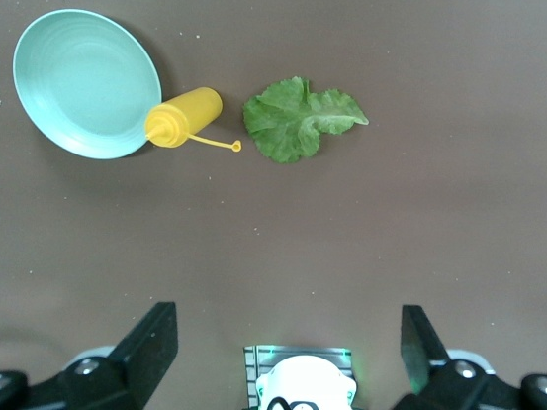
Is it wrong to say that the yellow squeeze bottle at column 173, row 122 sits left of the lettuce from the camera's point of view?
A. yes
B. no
B. no
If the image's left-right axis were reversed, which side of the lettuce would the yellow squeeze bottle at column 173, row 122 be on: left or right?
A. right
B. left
A. right
